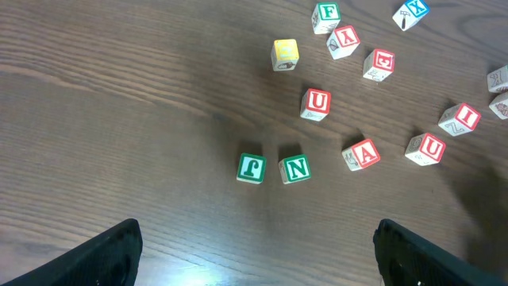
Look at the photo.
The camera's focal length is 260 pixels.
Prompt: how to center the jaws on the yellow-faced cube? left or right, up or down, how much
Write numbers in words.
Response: right thirty-nine millimetres / up twenty-seven millimetres

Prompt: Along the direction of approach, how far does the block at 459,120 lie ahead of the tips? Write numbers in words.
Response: two hundred fifty-four millimetres

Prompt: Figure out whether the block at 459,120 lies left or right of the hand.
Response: right

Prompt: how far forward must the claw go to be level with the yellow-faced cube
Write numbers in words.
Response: two hundred ninety-three millimetres

